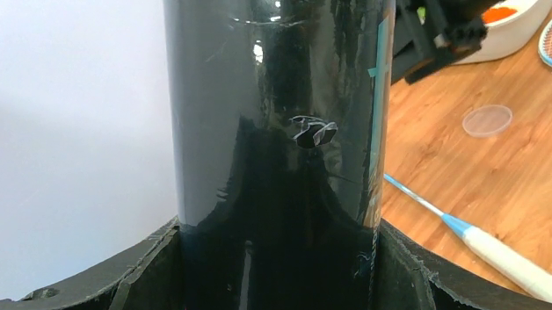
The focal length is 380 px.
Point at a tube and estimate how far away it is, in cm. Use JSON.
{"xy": [281, 26], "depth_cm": 8.6}
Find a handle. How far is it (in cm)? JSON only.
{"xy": [533, 278], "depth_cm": 35.3}
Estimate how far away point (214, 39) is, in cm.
9.0
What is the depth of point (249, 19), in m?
0.086
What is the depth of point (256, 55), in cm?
8.8
